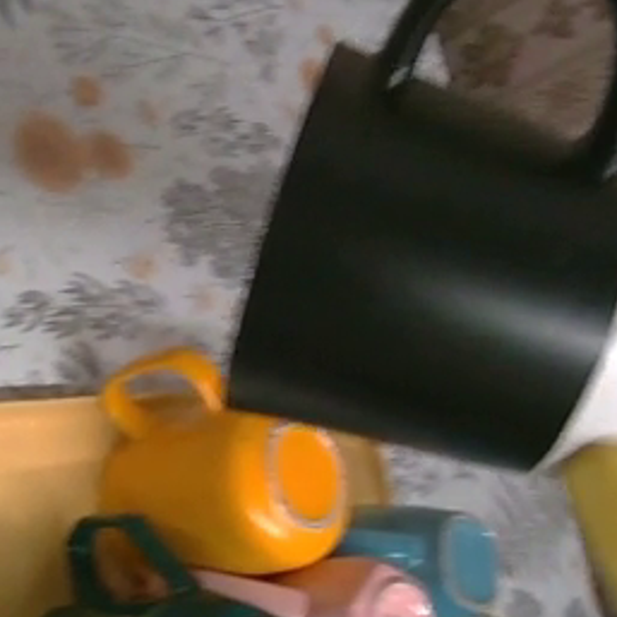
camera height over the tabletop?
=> approx. 0.370 metres
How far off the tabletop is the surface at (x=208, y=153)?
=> approx. 0.000 metres
